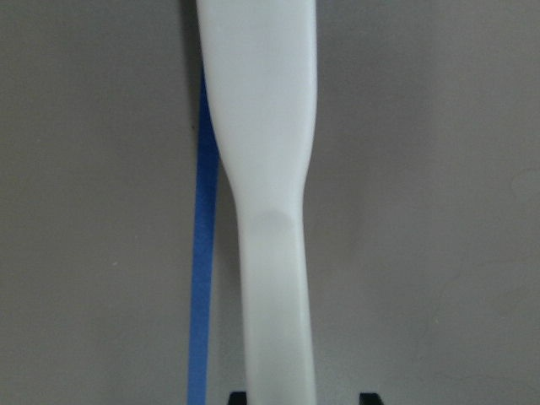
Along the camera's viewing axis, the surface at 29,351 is 20.2 cm out.
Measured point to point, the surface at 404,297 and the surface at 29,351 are 19.9 cm apart.
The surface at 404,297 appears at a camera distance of 20.9 cm.
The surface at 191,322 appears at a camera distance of 20.4 cm.
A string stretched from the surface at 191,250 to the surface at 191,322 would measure 4.0 cm.
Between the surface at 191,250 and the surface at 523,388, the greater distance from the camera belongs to the surface at 523,388.
